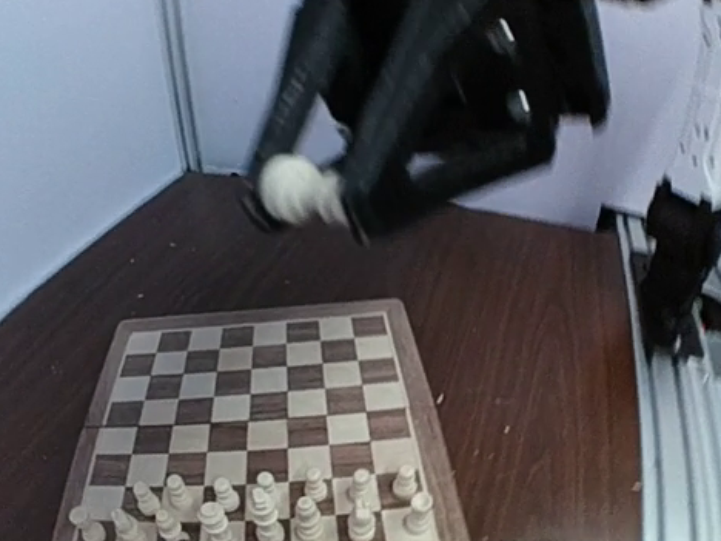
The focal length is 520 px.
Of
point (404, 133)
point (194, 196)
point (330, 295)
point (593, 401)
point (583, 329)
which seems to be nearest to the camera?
point (404, 133)

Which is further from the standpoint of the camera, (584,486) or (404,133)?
(584,486)

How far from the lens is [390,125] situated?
4.16 inches

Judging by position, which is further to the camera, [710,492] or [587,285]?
[587,285]

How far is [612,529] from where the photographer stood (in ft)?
1.04

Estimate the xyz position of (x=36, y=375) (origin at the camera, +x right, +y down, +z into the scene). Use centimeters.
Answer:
(-33.6, 10.5, 45.7)

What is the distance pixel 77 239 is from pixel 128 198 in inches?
5.03

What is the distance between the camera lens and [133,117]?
2.492ft

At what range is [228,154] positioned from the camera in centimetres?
90.8

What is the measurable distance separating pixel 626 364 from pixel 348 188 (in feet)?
1.50

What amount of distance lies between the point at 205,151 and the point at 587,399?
2.547 feet

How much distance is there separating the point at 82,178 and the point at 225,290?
31.7 cm

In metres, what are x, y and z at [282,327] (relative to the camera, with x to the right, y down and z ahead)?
(-0.073, 0.053, 0.480)

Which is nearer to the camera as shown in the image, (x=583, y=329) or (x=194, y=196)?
(x=583, y=329)

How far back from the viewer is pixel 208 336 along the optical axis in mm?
471

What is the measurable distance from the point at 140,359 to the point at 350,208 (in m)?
0.40

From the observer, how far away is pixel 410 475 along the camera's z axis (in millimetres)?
316

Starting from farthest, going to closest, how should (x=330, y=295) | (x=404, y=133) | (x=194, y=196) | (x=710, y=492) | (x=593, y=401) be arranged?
(x=194, y=196) > (x=330, y=295) > (x=593, y=401) > (x=710, y=492) > (x=404, y=133)

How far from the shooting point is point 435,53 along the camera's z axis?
108 millimetres

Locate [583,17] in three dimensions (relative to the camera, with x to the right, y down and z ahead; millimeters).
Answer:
(65, -74, 131)

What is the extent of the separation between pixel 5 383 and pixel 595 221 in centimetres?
81.9

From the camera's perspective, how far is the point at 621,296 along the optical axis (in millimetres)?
552

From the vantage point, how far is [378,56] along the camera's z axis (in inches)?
6.22
